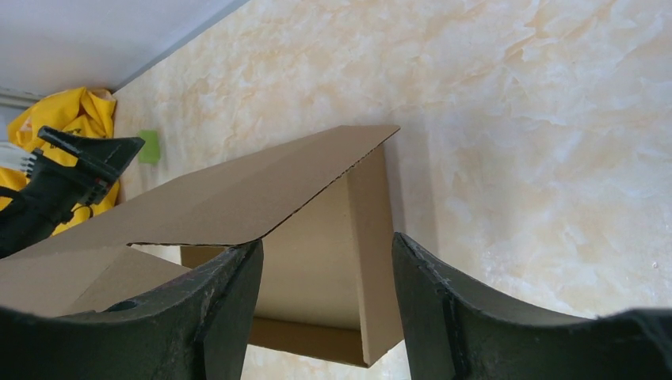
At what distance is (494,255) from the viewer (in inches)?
10.39

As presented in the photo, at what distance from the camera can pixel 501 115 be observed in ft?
0.86

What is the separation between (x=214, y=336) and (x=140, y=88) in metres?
0.66

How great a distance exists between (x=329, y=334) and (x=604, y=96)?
29.4 centimetres

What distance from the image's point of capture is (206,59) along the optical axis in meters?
0.49

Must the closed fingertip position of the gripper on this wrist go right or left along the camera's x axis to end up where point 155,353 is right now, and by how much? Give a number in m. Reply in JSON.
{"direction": "left", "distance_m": 0.028}

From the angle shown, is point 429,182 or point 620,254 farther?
point 429,182

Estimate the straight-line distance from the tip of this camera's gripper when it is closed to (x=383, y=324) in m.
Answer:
0.15

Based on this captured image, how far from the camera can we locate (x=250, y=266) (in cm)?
12.3

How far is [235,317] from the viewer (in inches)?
4.17

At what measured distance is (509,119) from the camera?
25.8cm

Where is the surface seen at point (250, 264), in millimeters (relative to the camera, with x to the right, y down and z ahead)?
(-31, 26, 122)

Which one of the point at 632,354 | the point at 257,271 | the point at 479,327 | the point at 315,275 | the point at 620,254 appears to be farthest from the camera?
the point at 315,275

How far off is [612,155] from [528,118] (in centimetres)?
5.7

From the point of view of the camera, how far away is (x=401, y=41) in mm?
312

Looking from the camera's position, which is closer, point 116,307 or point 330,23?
point 116,307

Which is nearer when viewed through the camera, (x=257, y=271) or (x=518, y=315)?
(x=518, y=315)

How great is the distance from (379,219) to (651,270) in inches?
7.10

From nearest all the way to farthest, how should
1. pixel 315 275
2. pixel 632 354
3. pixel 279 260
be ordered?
pixel 632 354 < pixel 315 275 < pixel 279 260

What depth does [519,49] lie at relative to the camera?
25.4 cm

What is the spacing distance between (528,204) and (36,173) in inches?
22.32

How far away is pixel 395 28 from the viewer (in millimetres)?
315

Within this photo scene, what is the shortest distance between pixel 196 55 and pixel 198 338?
1.719 feet

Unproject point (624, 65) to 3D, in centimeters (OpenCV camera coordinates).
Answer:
(18.6, -8.2, 21.9)

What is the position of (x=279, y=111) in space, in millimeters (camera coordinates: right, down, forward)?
(-67, -95, 403)

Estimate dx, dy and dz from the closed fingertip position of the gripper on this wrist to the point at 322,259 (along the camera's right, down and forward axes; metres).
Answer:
(-0.010, 0.047, 0.198)

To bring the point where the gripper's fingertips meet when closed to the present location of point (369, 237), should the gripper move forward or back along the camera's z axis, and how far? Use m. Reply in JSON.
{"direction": "forward", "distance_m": 0.124}
